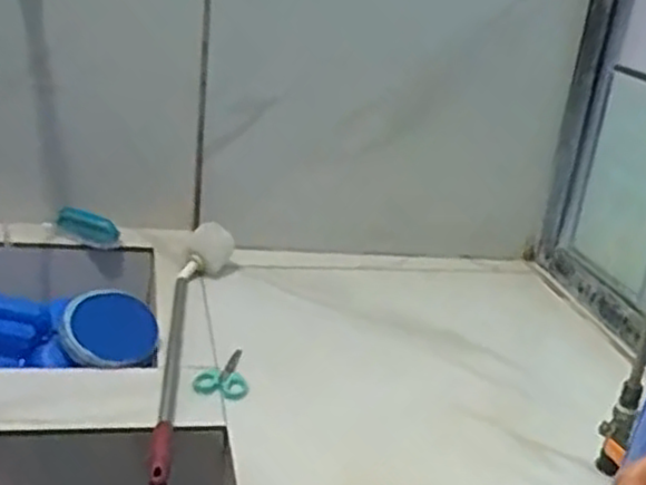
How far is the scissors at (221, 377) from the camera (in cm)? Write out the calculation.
Opposite edges: (191, 384), (247, 384)
Actual size across the line of sight ≈ 7.2 cm
Apparent size = 247 - 191 = 56 px
Focal length ≈ 820 px
Depth = focal length * actual size / apparent size = 820 * 7.2 / 56 = 105.4 cm
